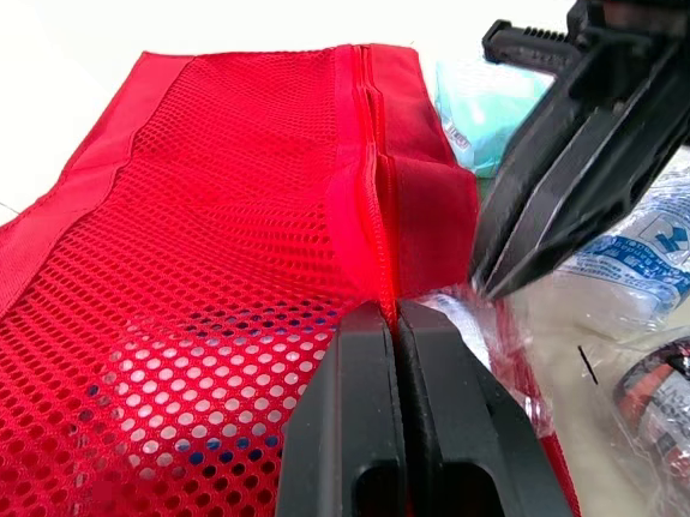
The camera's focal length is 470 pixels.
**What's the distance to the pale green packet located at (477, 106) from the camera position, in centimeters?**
around 19.2 centimeters

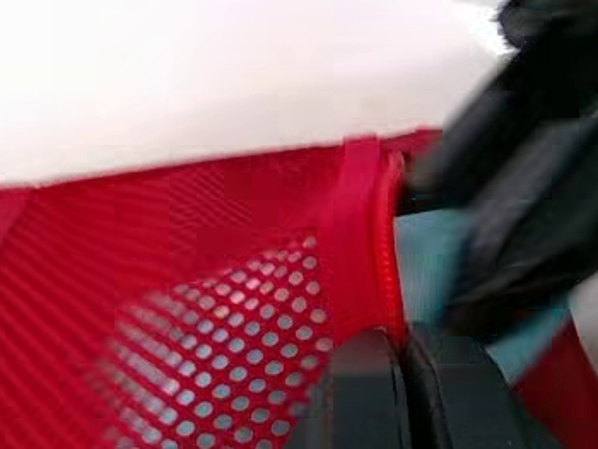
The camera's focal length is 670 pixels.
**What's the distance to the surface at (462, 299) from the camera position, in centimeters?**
around 11.7 centimeters

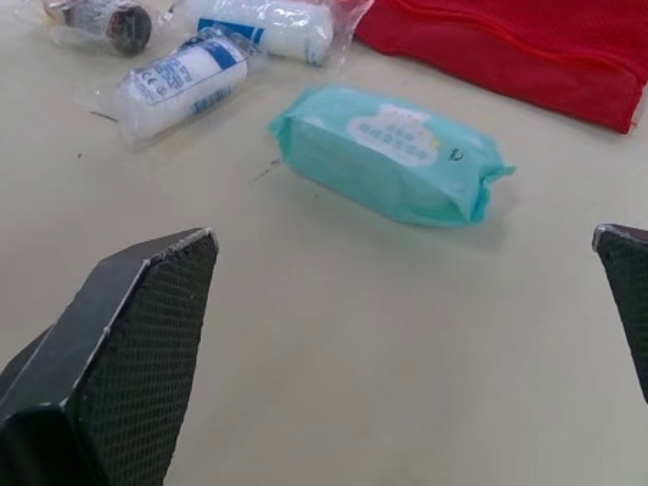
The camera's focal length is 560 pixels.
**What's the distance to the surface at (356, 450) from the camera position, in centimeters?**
around 16.7 centimeters

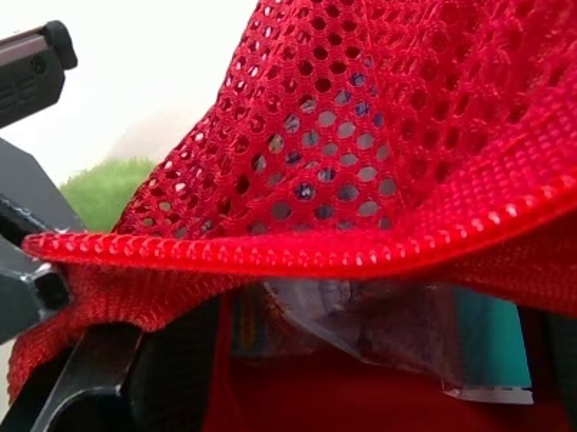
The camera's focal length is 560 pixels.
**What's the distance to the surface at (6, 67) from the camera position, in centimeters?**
around 14.2 centimeters

